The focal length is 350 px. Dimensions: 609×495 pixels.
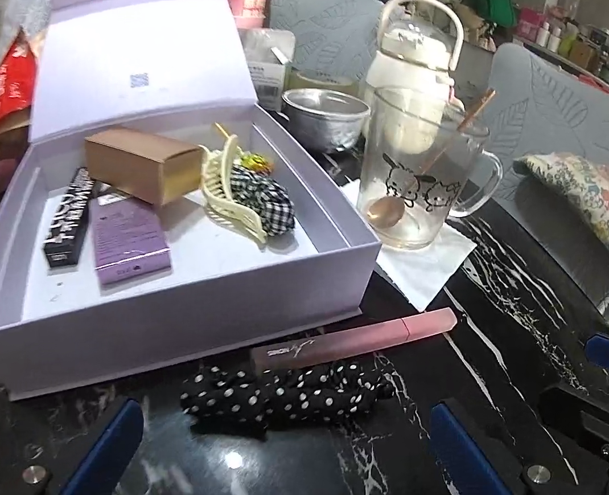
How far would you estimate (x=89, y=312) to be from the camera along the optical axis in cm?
12.4

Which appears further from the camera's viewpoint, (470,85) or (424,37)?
(470,85)

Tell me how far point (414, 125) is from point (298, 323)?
5.34 inches

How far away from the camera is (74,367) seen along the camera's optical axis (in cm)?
13.9

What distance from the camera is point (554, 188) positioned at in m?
0.38

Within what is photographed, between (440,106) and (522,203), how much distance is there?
32.2 cm

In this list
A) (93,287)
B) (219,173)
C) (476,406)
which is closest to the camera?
(476,406)

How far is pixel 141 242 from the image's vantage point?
207 mm

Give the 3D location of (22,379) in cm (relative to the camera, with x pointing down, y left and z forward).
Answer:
(6.2, 14.5, 12.7)

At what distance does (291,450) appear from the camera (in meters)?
0.14

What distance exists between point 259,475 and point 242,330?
7.5 centimetres

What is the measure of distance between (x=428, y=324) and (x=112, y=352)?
17.6cm

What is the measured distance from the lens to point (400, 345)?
7.86 inches

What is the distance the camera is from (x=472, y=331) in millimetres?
216

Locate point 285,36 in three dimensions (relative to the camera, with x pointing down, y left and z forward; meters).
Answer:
(-0.292, 0.021, 0.417)

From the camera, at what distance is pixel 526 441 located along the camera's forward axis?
0.513 feet

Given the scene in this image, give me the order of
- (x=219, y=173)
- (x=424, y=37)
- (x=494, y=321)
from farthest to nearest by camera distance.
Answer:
(x=424, y=37), (x=219, y=173), (x=494, y=321)

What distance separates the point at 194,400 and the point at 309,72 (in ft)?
1.61

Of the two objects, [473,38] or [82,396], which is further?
[473,38]

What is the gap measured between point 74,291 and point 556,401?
0.27 meters

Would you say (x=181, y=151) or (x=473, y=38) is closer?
(x=181, y=151)

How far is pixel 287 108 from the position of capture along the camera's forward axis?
13.56 inches

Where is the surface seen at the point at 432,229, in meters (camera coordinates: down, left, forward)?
(-0.015, -0.097, 0.252)
